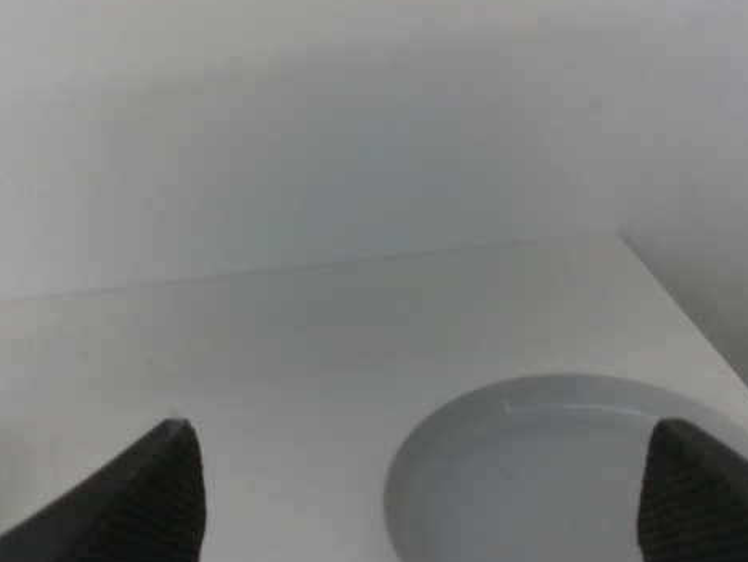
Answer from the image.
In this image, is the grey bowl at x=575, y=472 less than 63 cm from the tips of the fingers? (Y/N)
Y
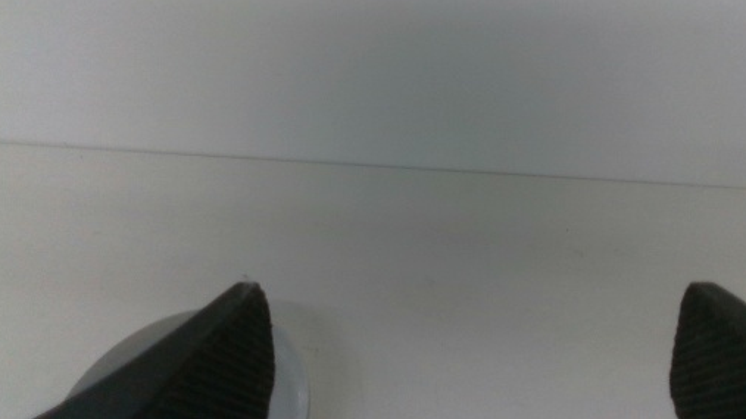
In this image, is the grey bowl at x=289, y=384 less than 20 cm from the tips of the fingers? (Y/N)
N
